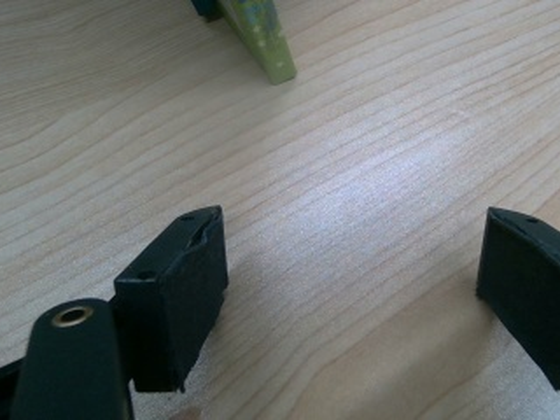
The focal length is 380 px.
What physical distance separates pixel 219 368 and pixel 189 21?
140 mm

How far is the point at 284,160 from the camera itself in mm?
126

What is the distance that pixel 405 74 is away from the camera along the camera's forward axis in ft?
0.463

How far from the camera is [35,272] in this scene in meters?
0.114

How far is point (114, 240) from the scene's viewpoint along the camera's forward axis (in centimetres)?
11.6

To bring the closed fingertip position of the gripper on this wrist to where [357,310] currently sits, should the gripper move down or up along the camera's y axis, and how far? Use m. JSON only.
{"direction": "down", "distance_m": 0.019}

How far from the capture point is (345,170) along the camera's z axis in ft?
0.399

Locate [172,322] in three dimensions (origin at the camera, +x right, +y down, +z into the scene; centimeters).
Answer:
(-1.8, 2.0, 6.8)

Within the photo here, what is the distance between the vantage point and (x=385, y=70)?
0.143 metres

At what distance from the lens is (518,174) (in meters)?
0.115

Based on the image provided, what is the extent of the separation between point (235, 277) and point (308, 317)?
23mm

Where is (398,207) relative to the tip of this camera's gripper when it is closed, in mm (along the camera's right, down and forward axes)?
(16, -9, 1)

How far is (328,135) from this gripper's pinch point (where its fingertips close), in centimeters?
3.8

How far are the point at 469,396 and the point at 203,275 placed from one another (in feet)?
0.226

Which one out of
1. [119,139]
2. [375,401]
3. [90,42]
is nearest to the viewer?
[375,401]

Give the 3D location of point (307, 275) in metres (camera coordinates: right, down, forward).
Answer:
(0.008, 0.018, 0.105)

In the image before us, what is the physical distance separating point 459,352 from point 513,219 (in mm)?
38

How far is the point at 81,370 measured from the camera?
0.177ft

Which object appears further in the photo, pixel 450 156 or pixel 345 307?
pixel 450 156

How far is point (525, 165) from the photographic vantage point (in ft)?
0.382

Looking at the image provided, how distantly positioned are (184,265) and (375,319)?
0.053 m

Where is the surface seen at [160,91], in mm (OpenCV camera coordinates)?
(-44, -44, 146)

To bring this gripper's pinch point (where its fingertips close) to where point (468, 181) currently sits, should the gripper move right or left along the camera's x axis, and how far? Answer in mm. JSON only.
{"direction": "right", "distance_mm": 39}

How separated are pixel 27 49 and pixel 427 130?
161mm

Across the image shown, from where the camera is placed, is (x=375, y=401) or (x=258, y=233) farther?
(x=258, y=233)

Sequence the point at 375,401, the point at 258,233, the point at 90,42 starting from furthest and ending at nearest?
the point at 90,42
the point at 258,233
the point at 375,401

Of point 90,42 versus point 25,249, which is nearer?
point 25,249
